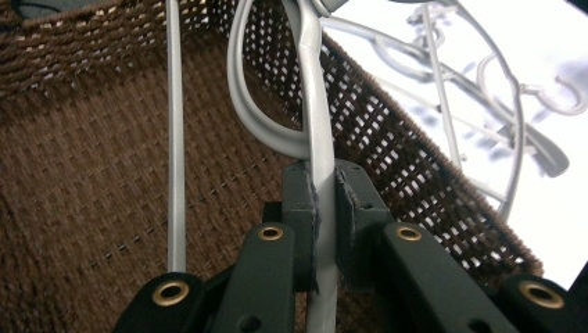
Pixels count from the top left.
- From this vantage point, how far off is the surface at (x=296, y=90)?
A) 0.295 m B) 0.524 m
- A) 0.295 m
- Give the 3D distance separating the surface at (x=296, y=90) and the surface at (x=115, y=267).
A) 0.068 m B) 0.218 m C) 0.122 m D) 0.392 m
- B) 0.218 m
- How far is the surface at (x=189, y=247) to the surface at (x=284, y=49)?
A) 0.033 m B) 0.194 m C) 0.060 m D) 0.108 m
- B) 0.194 m
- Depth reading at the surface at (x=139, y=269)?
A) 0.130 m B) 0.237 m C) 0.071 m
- B) 0.237 m
